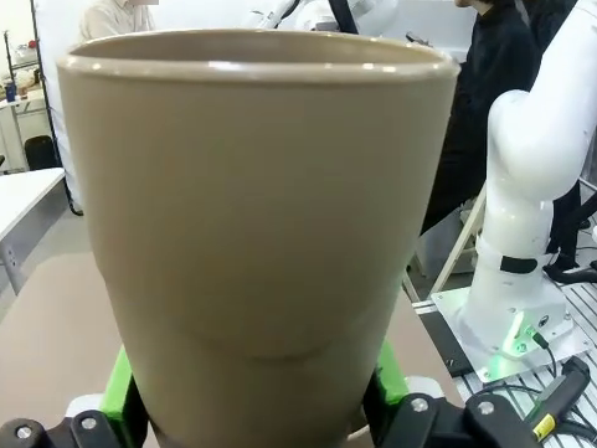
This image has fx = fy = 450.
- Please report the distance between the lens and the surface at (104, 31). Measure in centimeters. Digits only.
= 172.6
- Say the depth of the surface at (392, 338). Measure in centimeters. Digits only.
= 53.2
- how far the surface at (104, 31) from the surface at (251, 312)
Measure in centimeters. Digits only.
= 204.4
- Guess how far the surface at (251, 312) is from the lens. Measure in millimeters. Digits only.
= 72
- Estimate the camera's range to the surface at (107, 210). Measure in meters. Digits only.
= 0.066
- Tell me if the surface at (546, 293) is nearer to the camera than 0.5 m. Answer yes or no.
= no
